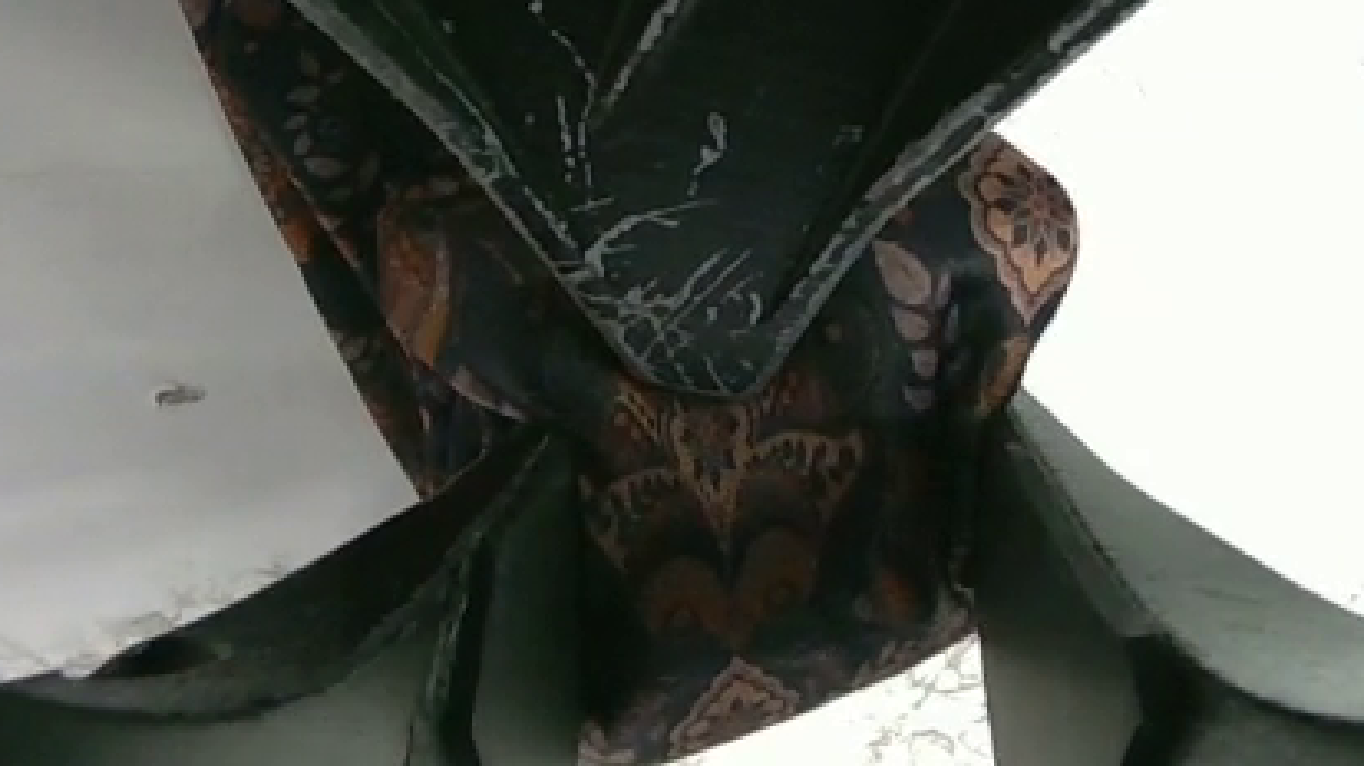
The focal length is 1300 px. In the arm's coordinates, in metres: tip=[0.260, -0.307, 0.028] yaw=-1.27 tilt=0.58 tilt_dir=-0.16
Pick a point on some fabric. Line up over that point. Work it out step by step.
Fabric: at (771, 566)
Spot straight below the gripper: (782, 404)
Error right in the image ≈ -0.008 m
Error up in the image ≈ -0.002 m
Image right, in the arm's axes = (cos(yaw), sin(yaw)) = (cos(-1.27), sin(-1.27)) = (0.296, -0.955)
Image up, in the arm's axes = (-sin(yaw), cos(yaw)) = (0.955, 0.296)
Move = error right * image right + error up * image up = -0.008 * (0.296, -0.955) + (-0.002) * (0.955, 0.296) = (-0.004, 0.007) m
New position = tip + move = (0.260, -0.307) + (-0.004, 0.007) = (0.256, -0.300) m
Distance to move = sqrt((-0.004)^2 + 0.007^2) = 0.008 m
Already lined up (within 0.02 m)? 0.008 < 0.02, so yes
